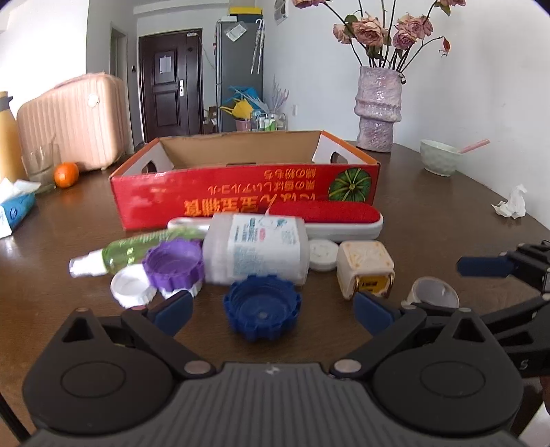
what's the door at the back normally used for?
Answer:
getting in and out of the room
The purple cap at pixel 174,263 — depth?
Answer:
about 19.9 centimeters
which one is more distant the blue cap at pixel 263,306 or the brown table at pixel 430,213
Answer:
the brown table
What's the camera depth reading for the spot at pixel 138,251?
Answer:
about 21.4 centimeters
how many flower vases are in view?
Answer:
just one
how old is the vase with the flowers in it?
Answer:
Can't tell the vase's age from a photo.
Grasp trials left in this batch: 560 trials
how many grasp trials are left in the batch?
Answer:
560 trials
